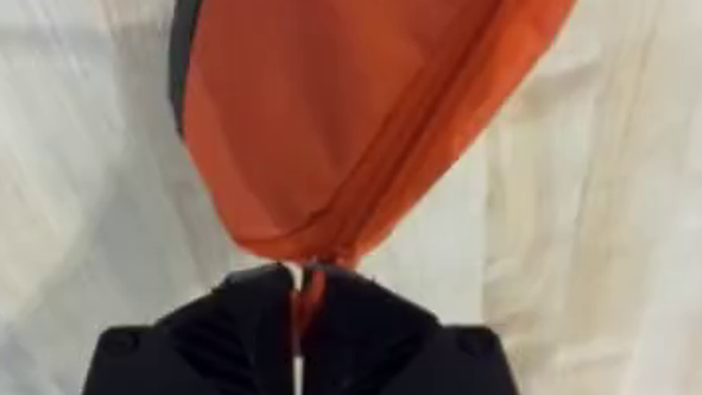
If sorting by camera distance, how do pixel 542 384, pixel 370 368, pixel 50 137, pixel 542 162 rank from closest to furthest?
pixel 370 368, pixel 50 137, pixel 542 162, pixel 542 384

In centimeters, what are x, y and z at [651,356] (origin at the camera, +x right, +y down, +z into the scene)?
(17.8, 9.6, 44.3)

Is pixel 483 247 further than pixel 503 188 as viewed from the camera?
Yes

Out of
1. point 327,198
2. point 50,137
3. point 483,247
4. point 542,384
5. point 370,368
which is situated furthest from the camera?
point 542,384

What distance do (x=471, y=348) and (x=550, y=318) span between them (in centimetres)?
25.1

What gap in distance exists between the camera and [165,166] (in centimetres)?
29.0

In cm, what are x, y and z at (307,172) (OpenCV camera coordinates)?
(-1.2, -0.7, 20.4)

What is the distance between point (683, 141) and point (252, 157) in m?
0.217

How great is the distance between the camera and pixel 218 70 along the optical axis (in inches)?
8.38

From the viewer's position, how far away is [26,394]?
365 mm

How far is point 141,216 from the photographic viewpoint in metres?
0.304

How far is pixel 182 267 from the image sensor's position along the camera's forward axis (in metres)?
0.327

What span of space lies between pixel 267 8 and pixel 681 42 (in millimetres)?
182

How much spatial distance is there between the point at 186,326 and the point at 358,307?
0.138 ft

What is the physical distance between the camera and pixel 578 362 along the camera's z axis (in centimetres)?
43.4

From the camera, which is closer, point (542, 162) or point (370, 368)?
point (370, 368)

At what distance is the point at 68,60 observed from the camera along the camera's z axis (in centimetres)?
25.4

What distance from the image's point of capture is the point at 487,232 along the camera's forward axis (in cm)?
34.9

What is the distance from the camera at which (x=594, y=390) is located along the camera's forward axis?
0.457 meters

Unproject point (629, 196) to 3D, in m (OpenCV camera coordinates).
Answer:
(0.130, 0.000, 0.351)

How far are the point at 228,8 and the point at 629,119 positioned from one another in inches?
7.52

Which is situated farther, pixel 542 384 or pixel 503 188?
pixel 542 384

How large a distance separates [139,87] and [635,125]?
0.685 ft
